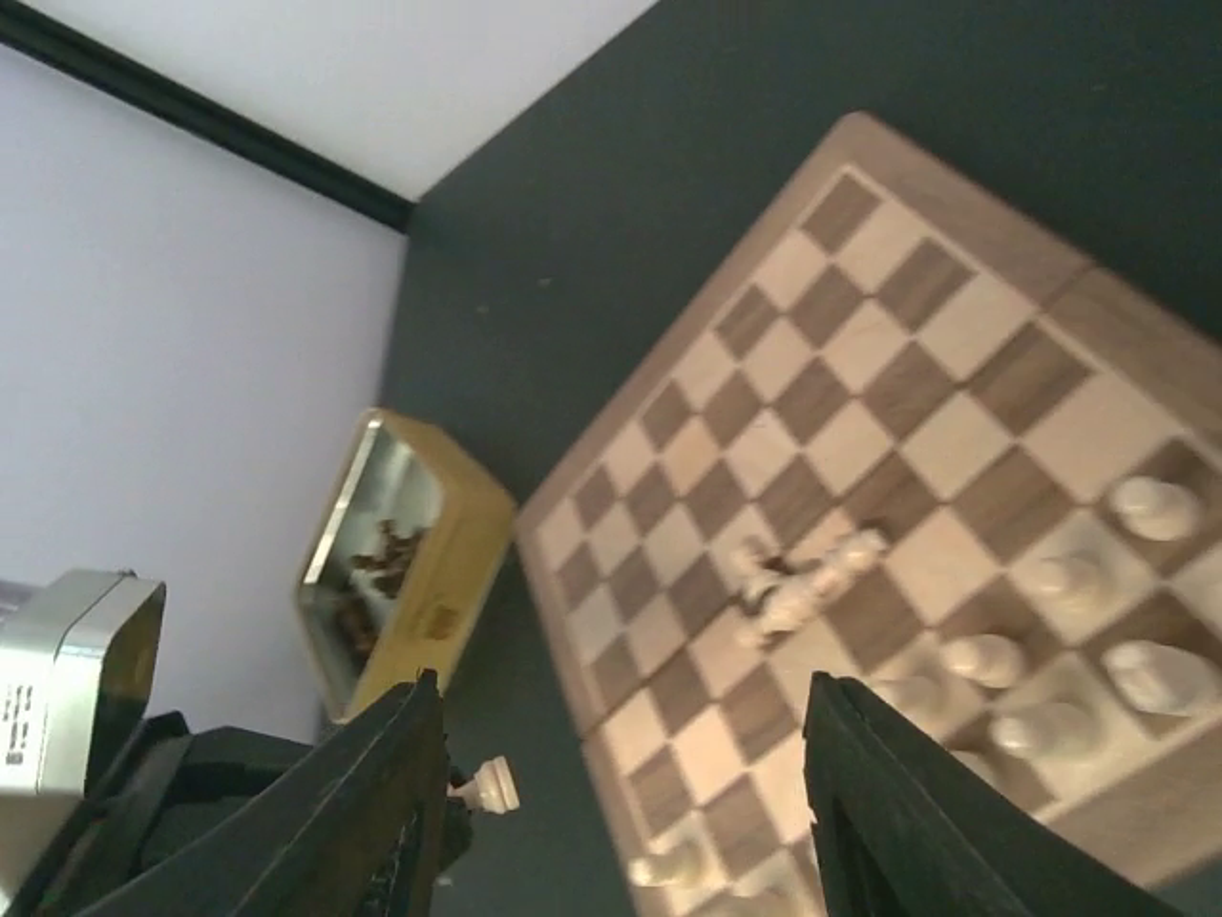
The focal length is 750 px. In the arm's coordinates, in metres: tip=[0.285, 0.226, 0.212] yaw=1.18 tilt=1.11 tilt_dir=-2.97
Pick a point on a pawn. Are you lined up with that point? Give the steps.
Pawn: at (1159, 511)
Spot straight below the gripper: (1094, 752)
Gap right in the picture ≈ 0.033 m
Gap up in the picture ≈ 0.060 m
Picture right, in the arm's axes = (cos(yaw), sin(yaw)) = (cos(1.18), sin(1.18)) = (0.381, 0.925)
Picture up, in the arm's axes = (-sin(yaw), cos(yaw)) = (-0.925, 0.381)
Move = gap right · picture right + gap up · picture up = 0.033 · (0.381, 0.925) + 0.060 · (-0.925, 0.381) = (-0.043, 0.053) m
New position = tip + move = (0.285, 0.226) + (-0.043, 0.053) = (0.242, 0.279) m
Distance to move = √((-0.043)² + 0.053²) = 0.068 m
Lined up (within 0.02 m)? 0.068 ≥ 0.02, so no
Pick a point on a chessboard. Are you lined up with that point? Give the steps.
Chessboard: at (902, 362)
Spot straight below the gripper: (1094, 752)
Gap right in the picture ≈ -0.033 m
Gap up in the picture ≈ 0.139 m
Picture right, in the arm's axes = (cos(yaw), sin(yaw)) = (cos(1.18), sin(1.18)) = (0.381, 0.925)
Picture up, in the arm's axes = (-sin(yaw), cos(yaw)) = (-0.925, 0.381)
Move = gap right · picture right + gap up · picture up = -0.033 · (0.381, 0.925) + 0.139 · (-0.925, 0.381) = (-0.141, 0.022) m
New position = tip + move = (0.285, 0.226) + (-0.141, 0.022) = (0.144, 0.248) m
Distance to move = √((-0.141)² + 0.022²) = 0.143 m
Lined up (within 0.02 m)? 0.143 ≥ 0.02, so no
